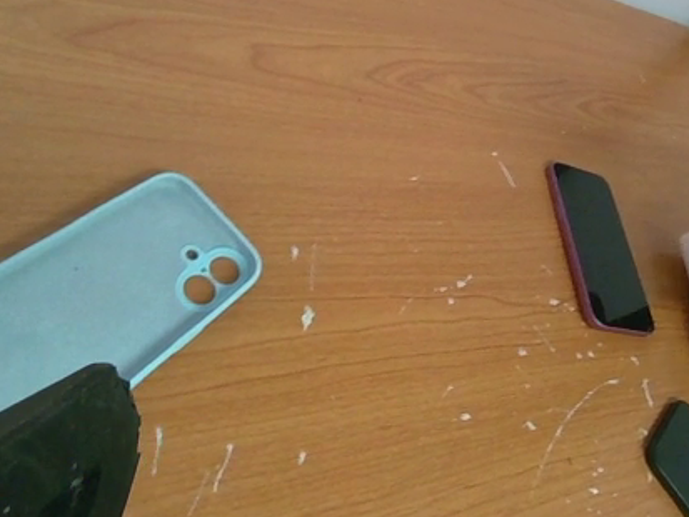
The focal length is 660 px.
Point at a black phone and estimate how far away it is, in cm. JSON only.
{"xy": [609, 289], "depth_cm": 49.5}
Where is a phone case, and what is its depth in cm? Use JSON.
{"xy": [94, 296], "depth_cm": 29.5}
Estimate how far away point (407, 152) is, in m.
0.463
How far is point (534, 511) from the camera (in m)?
0.367
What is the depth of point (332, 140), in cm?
43.0
